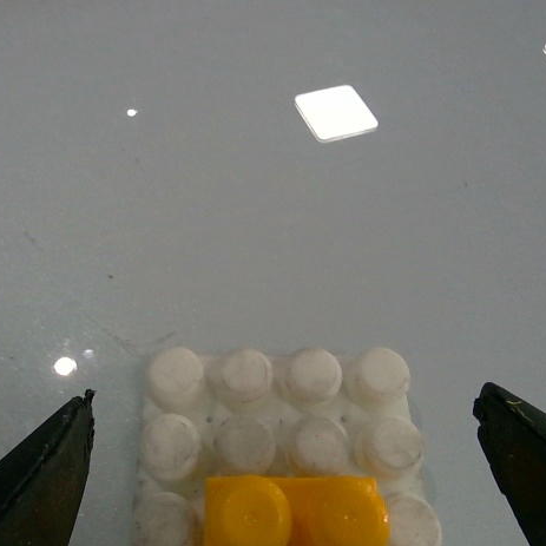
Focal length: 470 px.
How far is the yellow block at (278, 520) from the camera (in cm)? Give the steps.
Actual size ≈ 5.7 cm
Edges: (205, 520), (387, 520)
Size in the image = 387 − 205 = 182 px
Depth = focal length × actual size ÷ size in the image = 470 × 5.7 ÷ 182 = 14.7 cm
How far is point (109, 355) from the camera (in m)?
0.25
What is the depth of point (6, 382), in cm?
24.1
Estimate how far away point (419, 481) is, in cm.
19.5
